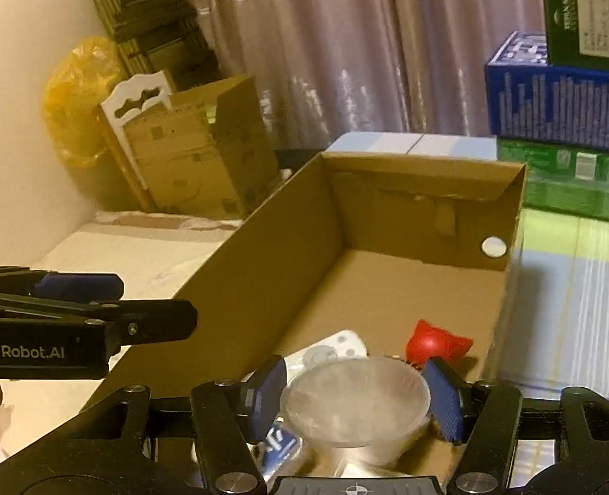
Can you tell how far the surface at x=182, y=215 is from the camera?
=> 1.31 m.
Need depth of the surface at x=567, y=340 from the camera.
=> 0.30 m.
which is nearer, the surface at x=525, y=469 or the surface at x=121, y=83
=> The surface at x=525, y=469.
